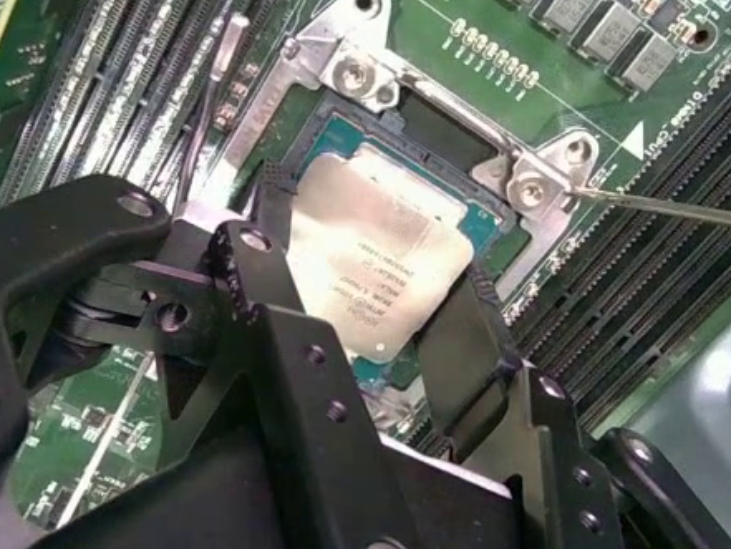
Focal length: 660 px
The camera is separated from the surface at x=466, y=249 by 150 mm.
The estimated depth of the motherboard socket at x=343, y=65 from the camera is 134 mm.
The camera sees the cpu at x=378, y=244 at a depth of 149 mm.
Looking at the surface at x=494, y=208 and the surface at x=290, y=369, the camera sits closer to the surface at x=290, y=369.
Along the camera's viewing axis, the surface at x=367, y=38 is 135 mm out.
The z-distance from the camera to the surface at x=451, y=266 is 152 mm.
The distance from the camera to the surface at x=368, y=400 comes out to 170 mm.
